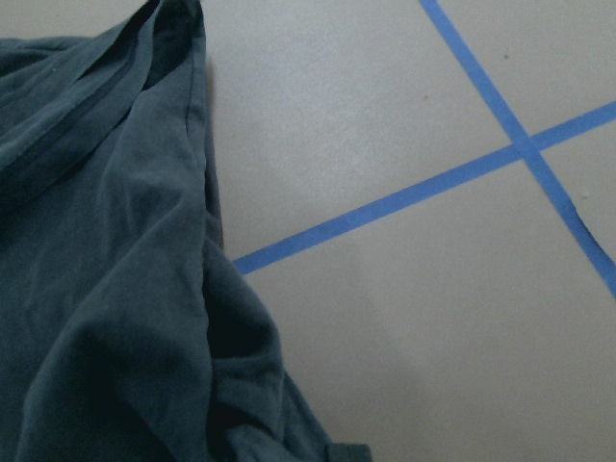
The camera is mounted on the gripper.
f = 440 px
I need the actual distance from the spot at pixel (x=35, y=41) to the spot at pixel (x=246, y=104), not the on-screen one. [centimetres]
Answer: roughly 15.1 centimetres
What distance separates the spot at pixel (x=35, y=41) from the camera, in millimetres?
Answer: Approximately 291 millimetres.
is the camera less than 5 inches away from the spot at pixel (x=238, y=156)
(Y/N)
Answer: N
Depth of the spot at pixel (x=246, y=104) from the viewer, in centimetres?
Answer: About 27.1 centimetres.
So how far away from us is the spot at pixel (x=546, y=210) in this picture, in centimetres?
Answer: Around 23.2 centimetres.
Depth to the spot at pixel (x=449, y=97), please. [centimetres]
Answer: I'd say 25.9 centimetres.
